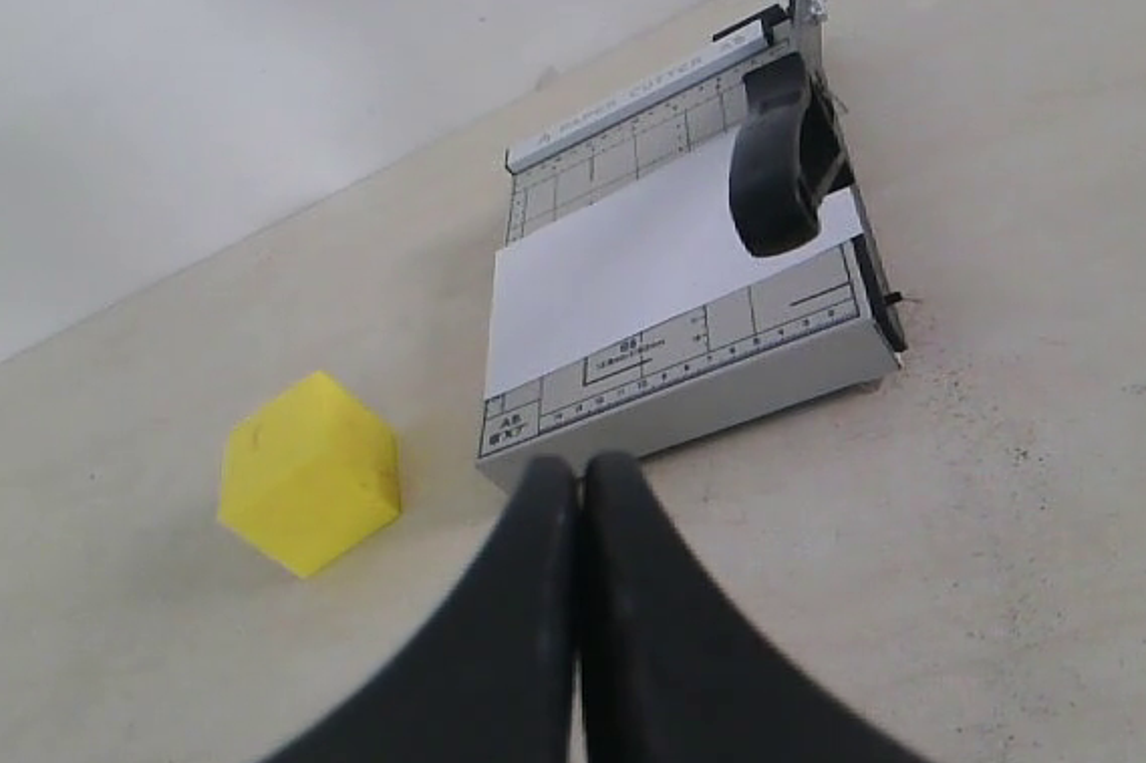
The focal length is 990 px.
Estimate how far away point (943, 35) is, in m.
0.505
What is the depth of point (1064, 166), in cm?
40.5
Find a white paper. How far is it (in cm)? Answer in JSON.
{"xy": [649, 252], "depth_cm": 45.4}
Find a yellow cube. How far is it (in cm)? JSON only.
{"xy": [309, 472], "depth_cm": 46.1}
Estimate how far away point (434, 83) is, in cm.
72.7
